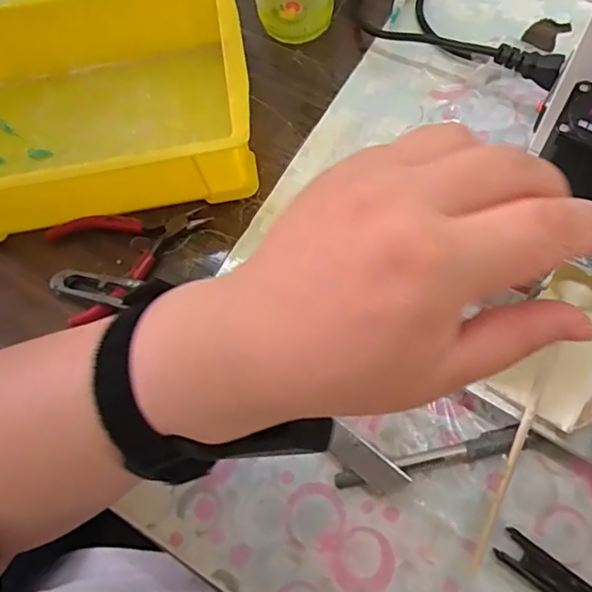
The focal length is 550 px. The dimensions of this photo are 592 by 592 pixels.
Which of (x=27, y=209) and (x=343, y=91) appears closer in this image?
(x=27, y=209)

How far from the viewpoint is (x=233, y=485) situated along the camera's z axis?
1.152ft

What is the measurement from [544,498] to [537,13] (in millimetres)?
386

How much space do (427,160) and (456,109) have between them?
0.930ft

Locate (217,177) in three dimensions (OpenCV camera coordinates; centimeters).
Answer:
(-5.6, -8.6, 39.1)

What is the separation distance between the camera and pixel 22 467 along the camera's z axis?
24.5 centimetres

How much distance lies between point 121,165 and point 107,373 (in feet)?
0.588

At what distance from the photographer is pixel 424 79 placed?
17.17 inches

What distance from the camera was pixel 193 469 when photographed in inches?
8.86

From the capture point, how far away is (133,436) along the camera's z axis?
0.211m

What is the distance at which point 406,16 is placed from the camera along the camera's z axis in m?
0.458

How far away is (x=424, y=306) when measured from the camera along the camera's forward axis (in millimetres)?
158

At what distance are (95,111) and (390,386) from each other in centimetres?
38.8

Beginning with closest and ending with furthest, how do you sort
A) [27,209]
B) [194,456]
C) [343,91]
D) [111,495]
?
[194,456]
[111,495]
[27,209]
[343,91]

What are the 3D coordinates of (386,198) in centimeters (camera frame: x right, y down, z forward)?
(2.8, -3.0, 16.5)

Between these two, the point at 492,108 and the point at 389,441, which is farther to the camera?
the point at 492,108

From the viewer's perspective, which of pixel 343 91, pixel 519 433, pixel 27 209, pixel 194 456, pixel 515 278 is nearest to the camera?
pixel 515 278

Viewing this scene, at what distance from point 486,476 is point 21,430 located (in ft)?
0.824

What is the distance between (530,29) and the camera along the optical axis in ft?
1.453

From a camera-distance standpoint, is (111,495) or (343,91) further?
(343,91)

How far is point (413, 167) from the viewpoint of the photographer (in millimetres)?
168

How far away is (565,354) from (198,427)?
22.6cm

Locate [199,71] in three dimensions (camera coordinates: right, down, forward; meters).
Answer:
(-0.080, -0.187, 0.443)
